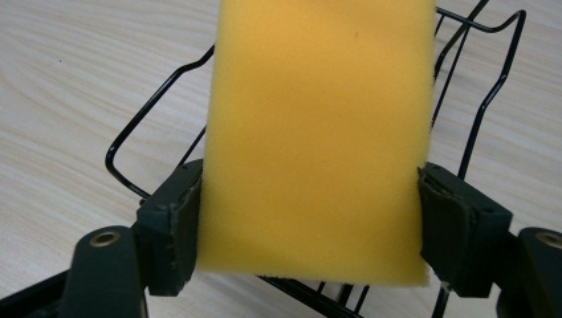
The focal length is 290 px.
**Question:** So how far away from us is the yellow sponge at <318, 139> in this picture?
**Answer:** Approximately 8.7 centimeters.

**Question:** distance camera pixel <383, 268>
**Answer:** Approximately 8.5 centimeters.

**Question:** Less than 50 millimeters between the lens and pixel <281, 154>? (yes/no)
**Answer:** No.

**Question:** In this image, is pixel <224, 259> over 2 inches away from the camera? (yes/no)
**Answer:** Yes.

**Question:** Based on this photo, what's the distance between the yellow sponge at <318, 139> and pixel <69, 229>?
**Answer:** Approximately 16.7 centimeters.

